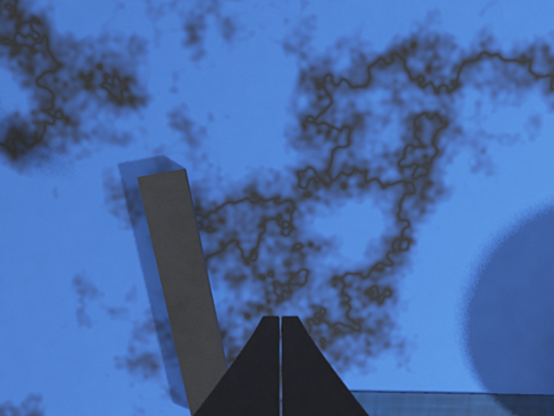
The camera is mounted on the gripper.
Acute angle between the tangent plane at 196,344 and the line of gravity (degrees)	90 deg
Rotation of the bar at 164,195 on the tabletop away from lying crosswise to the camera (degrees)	80 deg
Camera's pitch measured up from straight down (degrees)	6 deg
